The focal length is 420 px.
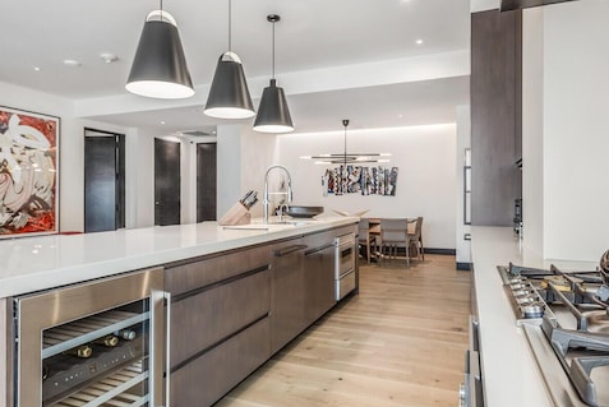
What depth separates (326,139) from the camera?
8871mm

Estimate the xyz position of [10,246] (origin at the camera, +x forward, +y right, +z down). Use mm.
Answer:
(1776, -1243, 183)

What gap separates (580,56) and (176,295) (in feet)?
5.87

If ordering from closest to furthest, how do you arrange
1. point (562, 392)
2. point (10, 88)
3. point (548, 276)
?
point (562, 392), point (548, 276), point (10, 88)

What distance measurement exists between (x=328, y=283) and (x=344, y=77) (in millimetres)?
2559

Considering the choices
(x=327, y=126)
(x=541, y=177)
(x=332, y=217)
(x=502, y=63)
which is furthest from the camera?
(x=327, y=126)

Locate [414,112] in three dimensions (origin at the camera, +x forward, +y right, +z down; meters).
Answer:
(6.49, 1.73, -1.43)

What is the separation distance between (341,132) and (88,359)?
7664 mm

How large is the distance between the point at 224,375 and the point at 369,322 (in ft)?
6.01

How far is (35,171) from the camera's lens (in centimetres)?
608

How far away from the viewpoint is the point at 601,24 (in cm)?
142

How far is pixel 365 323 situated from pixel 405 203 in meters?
5.04

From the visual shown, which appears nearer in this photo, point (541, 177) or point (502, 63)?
point (541, 177)

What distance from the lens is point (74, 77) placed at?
546 centimetres

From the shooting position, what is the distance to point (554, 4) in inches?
57.2

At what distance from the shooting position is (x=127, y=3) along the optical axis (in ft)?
11.1

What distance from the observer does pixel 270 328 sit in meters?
2.62

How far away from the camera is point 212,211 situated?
10.5 m

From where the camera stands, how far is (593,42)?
4.69ft

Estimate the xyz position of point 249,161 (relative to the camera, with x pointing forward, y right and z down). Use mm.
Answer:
(7331, -967, -747)

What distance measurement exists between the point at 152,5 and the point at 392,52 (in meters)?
2.46

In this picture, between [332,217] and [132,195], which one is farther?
[132,195]

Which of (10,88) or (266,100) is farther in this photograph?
(10,88)
